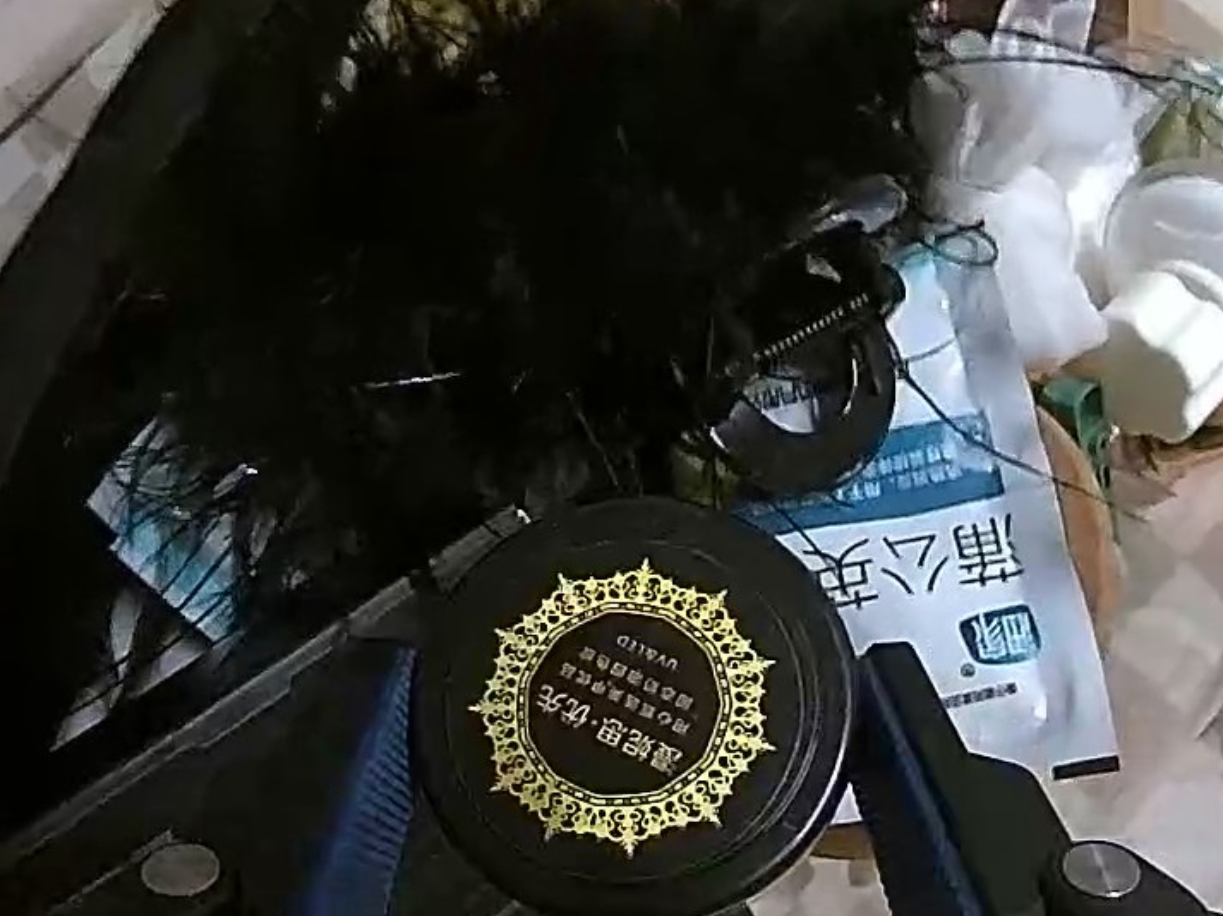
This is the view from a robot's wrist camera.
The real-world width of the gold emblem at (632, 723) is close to 3.1 cm.
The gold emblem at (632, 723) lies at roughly 10.6 cm from the camera.
